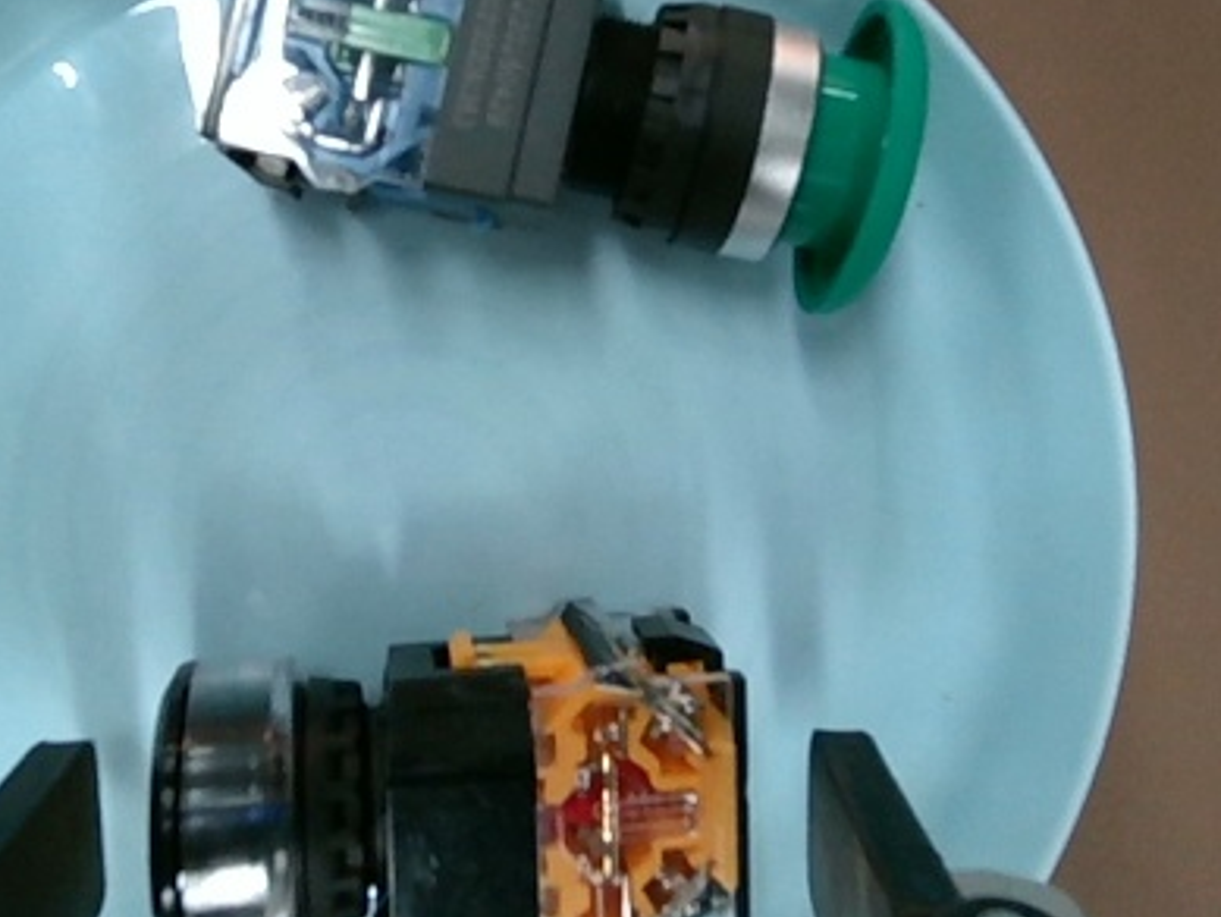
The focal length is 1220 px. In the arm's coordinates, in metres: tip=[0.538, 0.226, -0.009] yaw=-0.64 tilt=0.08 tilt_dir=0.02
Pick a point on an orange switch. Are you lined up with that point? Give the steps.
Orange switch: at (466, 824)
Spot straight below the gripper: (461, 763)
Error right in the image ≈ 0.000 m
Error up in the image ≈ 0.005 m (measured in the arm's xy plane; from this camera angle, the point appears below the landing spot)
Image right, in the arm's axes = (cos(yaw), sin(yaw)) = (cos(-0.64), sin(-0.64)) = (0.802, -0.597)
Image up, in the arm's axes = (-sin(yaw), cos(yaw)) = (0.597, 0.802)
Move = error right × image right + error up × image up = 0.000 × (0.802, -0.597) + 0.005 × (0.597, 0.802) = (0.003, 0.004) m
Target = tip + move = (0.538, 0.226) + (0.003, 0.004) = (0.541, 0.230) m
Length of the move = √(0.003² + 0.004²) = 0.005 m
Lined up (within 0.02 m)? 0.005 < 0.02, so yes
